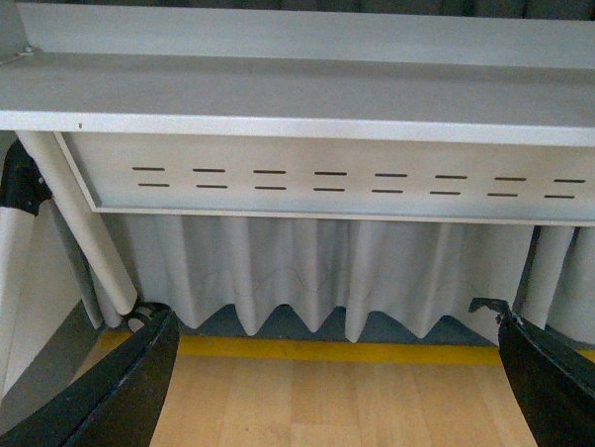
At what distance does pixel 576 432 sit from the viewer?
7.3 cm

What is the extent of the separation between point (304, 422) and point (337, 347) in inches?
7.29

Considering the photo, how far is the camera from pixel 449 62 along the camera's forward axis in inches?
23.28

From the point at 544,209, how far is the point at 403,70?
31.2 centimetres

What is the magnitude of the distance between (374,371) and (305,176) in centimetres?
43.8

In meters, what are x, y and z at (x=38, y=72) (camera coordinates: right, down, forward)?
(-0.327, -0.190, 0.494)

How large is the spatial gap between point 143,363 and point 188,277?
0.701m

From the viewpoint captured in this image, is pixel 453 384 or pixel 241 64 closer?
pixel 241 64

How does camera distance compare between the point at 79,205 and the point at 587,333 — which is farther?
the point at 587,333

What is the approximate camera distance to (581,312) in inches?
29.42

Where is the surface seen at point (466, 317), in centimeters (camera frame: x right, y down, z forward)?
(35.0, 19.6, 81.5)

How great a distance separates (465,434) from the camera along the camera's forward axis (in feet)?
2.211

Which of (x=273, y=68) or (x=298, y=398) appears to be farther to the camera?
(x=298, y=398)

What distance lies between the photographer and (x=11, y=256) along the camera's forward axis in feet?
1.728

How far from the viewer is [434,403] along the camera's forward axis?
28.46 inches

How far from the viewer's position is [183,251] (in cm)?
72.5

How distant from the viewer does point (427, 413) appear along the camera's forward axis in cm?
70.6

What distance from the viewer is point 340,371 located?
30.81 inches

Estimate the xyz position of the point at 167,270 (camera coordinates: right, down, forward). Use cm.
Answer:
(-25.9, 9.4, 78.3)

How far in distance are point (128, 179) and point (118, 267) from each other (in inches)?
7.97

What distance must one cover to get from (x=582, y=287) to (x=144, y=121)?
0.790m
